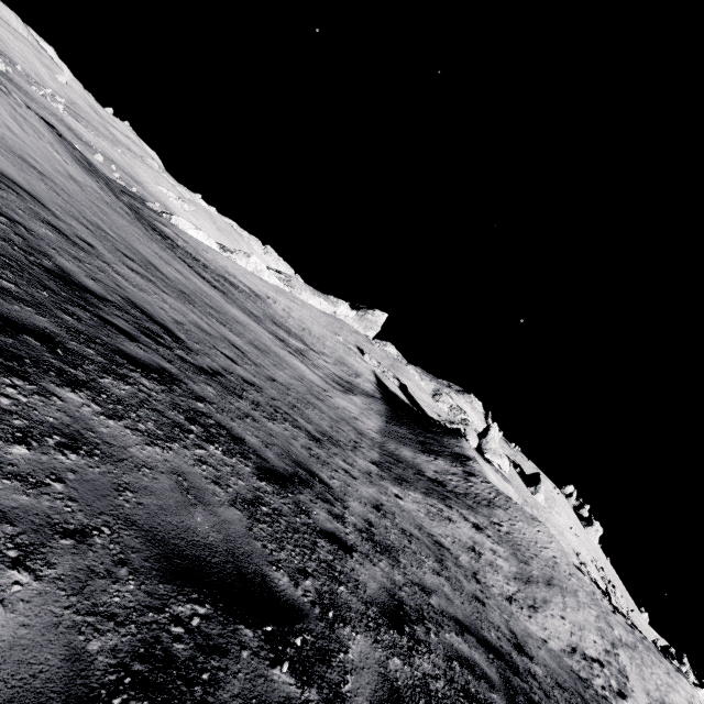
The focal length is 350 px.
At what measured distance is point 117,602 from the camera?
160 cm

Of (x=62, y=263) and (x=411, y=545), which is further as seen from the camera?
(x=411, y=545)

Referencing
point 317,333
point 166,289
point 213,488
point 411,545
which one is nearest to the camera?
point 213,488

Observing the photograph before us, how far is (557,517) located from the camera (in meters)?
49.2

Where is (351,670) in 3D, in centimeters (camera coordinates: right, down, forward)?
(0, 226, 250)

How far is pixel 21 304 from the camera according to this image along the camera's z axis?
3.35 m

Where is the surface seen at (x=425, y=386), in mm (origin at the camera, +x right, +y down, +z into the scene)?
(10391, 4922, 50000)

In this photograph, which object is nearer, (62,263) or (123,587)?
(123,587)

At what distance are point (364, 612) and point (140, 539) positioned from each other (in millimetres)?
2431

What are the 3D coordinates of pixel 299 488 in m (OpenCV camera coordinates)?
(-0.76, 1.98, 5.09)

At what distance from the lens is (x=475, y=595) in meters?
8.27

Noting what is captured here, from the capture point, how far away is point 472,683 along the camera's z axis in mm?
4012

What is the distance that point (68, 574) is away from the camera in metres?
1.53

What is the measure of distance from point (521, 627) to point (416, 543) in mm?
4308

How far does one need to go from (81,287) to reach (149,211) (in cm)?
2512

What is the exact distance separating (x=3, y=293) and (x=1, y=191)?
456 cm

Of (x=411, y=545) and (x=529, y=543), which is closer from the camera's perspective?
(x=411, y=545)

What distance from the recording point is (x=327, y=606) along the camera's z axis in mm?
2975

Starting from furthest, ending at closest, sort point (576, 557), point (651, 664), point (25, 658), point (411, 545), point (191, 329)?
1. point (576, 557)
2. point (651, 664)
3. point (191, 329)
4. point (411, 545)
5. point (25, 658)

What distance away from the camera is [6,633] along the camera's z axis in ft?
3.96

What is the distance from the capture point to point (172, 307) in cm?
873

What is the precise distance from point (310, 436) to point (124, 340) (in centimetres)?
504

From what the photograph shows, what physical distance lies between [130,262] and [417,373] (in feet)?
152
